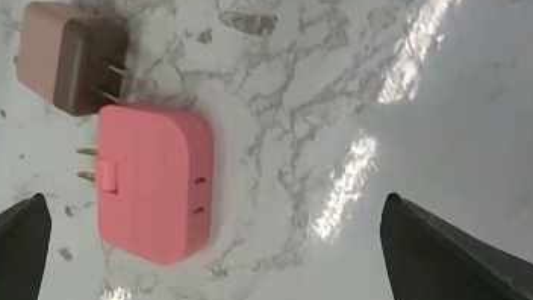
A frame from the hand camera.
To close up the space between the gripper and the brown plug at x=70, y=49, which way should the gripper move sideways? Left.
In the image, to move the pink adapter at x=155, y=155 to the brown plug at x=70, y=49, is the direction down or up? Up.
What horizontal direction, left or right, takes the brown plug at x=70, y=49 to the pink adapter at x=155, y=155 in this picture? Right.
